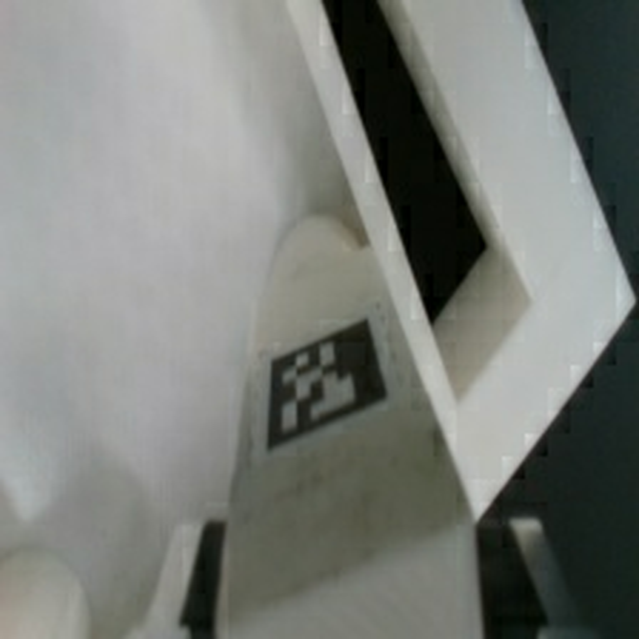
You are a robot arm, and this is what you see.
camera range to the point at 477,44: 0.105 meters
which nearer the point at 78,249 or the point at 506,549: The point at 506,549
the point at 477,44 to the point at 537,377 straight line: 0.053 meters
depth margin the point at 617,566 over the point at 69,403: 0.031 meters
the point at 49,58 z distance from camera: 0.123 meters
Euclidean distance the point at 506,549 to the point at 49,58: 0.133 meters
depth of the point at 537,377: 0.122 meters
